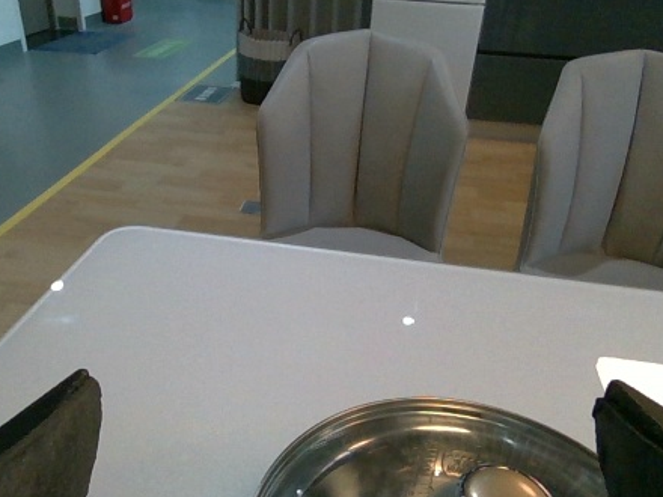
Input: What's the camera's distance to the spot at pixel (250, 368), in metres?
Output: 0.635 m
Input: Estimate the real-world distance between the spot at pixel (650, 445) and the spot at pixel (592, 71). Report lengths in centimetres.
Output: 143.4 cm
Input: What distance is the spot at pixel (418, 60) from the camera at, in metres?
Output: 1.406 m
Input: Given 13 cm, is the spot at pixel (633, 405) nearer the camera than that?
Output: yes
